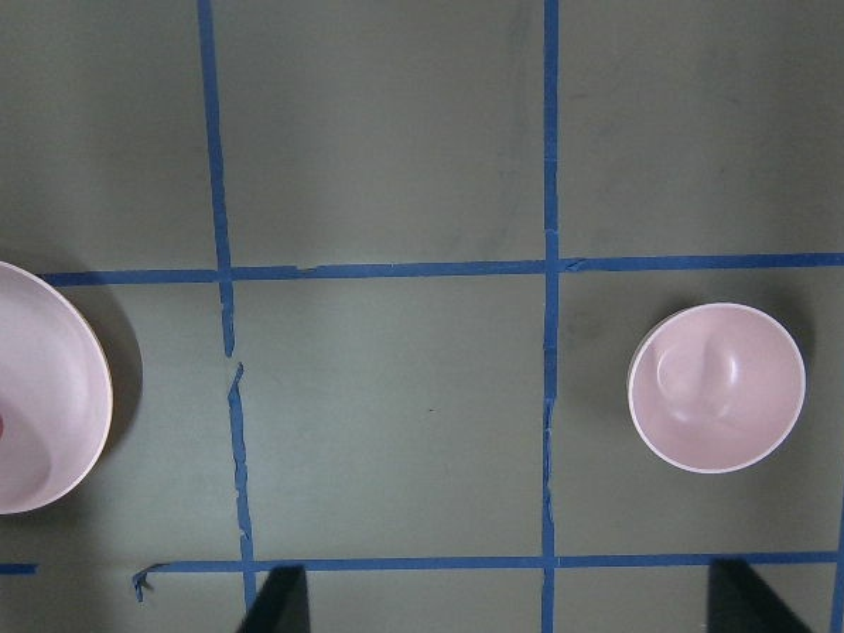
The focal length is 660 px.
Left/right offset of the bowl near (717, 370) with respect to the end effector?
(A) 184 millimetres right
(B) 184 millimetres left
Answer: A
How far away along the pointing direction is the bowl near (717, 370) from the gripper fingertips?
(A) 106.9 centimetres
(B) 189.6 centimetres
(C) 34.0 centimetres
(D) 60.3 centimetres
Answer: C
